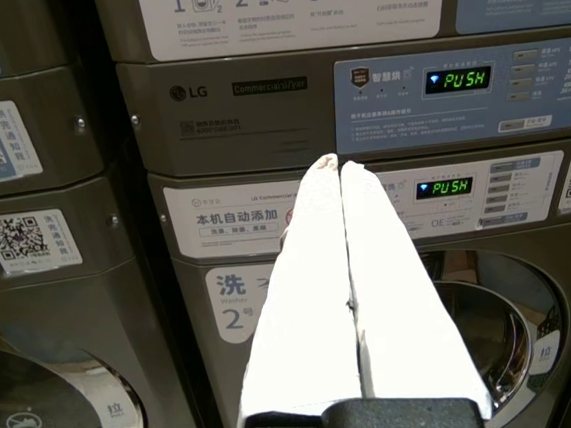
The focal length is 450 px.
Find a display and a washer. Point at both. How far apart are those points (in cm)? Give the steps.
Display: pixel (466, 78), depth ≈ 47.2 cm
Washer: pixel (506, 231), depth ≈ 59.2 cm
Offset in the image plane ≈ 19.4 cm
Depth offset = 59.2 - 47.2 = 12.0 cm
Total distance = √(offset in the image plane² + depth offset²) = √(19.4² + 12.0²) = 22.8 cm
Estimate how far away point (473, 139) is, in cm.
51.0
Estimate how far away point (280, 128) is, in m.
0.481
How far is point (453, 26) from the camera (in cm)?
43.9
